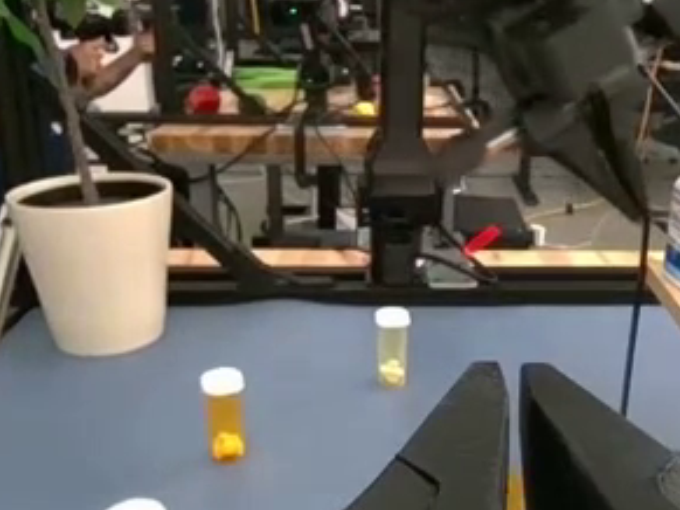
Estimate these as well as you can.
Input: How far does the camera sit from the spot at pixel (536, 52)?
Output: roughly 367 millimetres
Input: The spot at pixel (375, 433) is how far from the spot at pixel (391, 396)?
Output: roughly 54 millimetres
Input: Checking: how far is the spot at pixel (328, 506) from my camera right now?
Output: roughly 477 millimetres
